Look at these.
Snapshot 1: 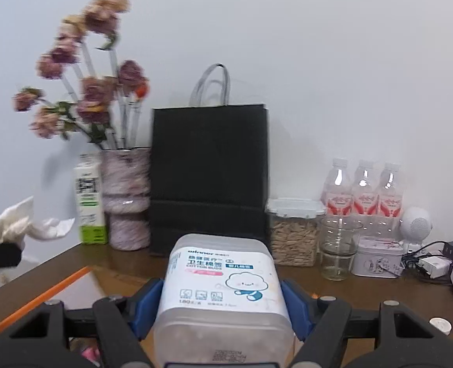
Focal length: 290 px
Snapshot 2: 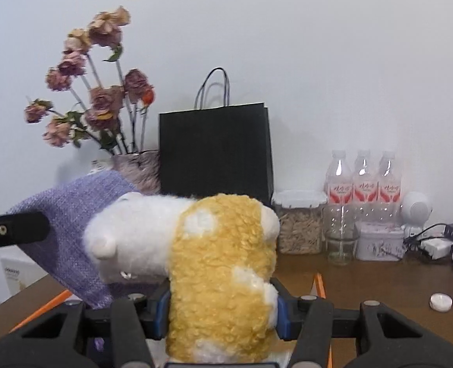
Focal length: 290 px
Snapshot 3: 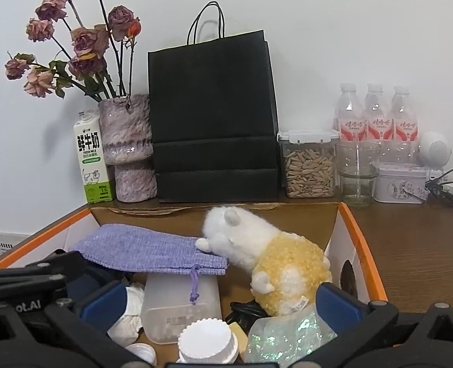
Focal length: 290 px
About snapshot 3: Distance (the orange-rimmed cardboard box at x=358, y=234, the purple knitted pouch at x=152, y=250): 18.3 centimeters
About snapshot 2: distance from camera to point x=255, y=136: 59.2 centimeters
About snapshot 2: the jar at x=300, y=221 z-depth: 59.9 centimeters
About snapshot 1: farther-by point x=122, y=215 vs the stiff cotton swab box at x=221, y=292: 53.9 centimeters
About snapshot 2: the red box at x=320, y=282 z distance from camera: 33.8 centimeters
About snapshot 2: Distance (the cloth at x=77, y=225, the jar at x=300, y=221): 50.1 centimeters
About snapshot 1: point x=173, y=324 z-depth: 9.3 centimeters
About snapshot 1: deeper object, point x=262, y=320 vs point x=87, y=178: point x=87, y=178
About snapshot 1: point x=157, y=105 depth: 70.8 centimeters
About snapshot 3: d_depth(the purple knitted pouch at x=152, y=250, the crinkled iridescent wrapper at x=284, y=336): 11.1 centimeters
